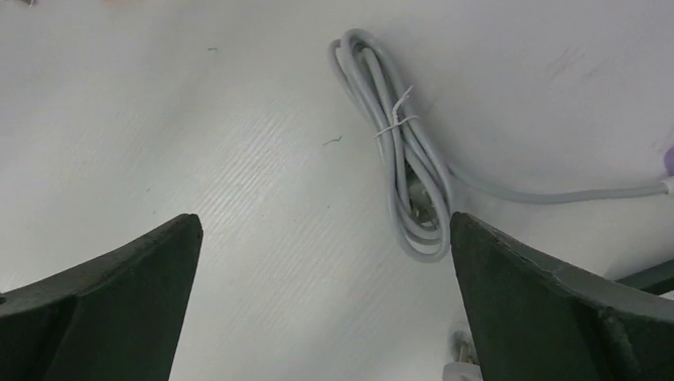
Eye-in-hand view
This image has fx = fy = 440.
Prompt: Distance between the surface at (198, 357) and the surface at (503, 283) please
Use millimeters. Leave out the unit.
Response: 330

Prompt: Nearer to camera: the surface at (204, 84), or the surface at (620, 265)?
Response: surface at (620, 265)

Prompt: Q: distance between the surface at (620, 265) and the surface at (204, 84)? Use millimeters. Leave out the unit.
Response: 356

